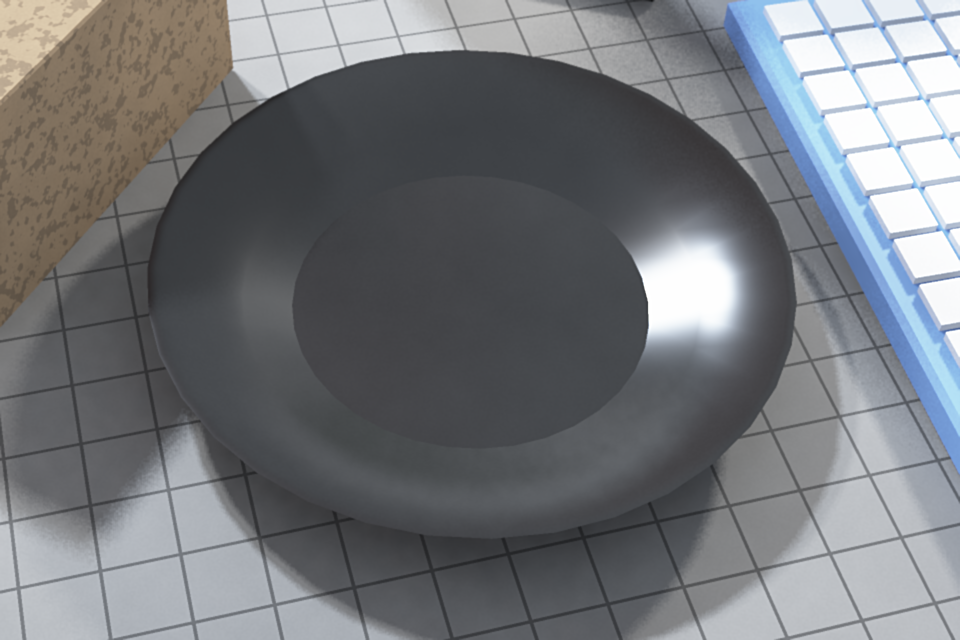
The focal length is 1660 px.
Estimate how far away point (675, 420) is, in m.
0.468
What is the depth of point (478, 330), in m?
0.499
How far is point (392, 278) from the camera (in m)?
0.511
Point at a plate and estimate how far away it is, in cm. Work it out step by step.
Pixel: (471, 294)
Edge pixels: (148, 277), (795, 310)
Span in pixels = √((795 − 148)² + (310 − 277)²) = 648 px
Real span ≈ 18.9 cm
Distance from the camera = focal length × real span ÷ span in pixels = 1660 × 18.9 ÷ 648 = 48.4 cm
